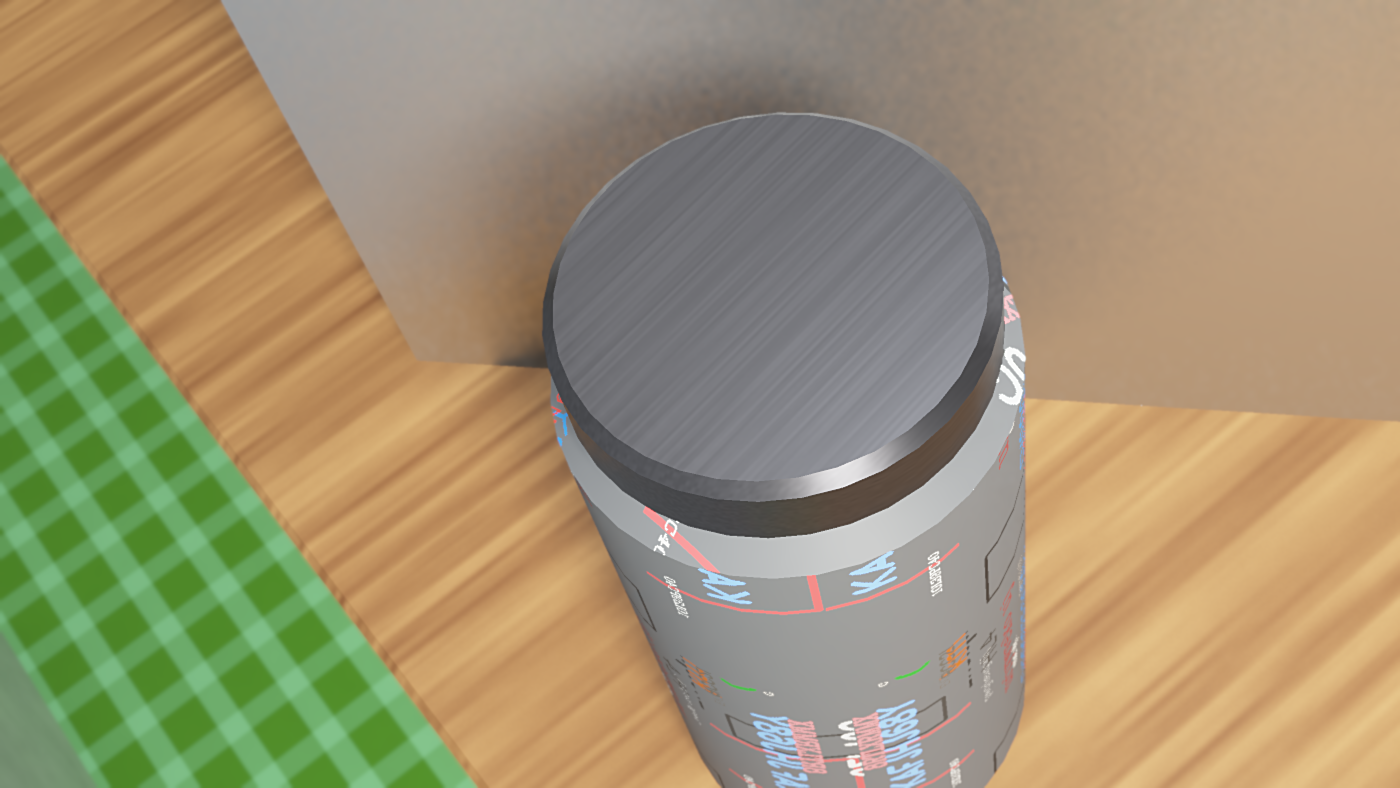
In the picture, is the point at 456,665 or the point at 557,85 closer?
the point at 557,85

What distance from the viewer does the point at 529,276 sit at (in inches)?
15.90

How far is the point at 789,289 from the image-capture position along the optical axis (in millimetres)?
255

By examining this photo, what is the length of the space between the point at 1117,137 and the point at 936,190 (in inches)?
3.28

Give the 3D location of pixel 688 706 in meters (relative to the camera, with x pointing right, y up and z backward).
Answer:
(-0.002, -0.057, -0.331)

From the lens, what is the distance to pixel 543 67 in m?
0.339

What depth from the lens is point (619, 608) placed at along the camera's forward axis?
1.325 feet

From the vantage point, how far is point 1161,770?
14.45 inches

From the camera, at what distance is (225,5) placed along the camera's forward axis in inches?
13.33

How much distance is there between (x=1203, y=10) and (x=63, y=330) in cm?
141.3

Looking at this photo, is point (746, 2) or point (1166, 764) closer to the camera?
point (746, 2)

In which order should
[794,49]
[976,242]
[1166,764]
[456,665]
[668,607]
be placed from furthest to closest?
[456,665] > [1166,764] > [794,49] > [668,607] > [976,242]

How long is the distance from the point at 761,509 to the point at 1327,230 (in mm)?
156

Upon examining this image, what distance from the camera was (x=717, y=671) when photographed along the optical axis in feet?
0.968

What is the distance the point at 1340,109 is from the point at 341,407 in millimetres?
241

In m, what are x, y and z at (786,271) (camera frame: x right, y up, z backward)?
(0.012, 0.017, -0.257)

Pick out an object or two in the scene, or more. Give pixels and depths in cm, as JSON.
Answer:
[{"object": "jar", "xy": [804, 448], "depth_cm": 24.2}]

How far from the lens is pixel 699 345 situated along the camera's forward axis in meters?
0.253
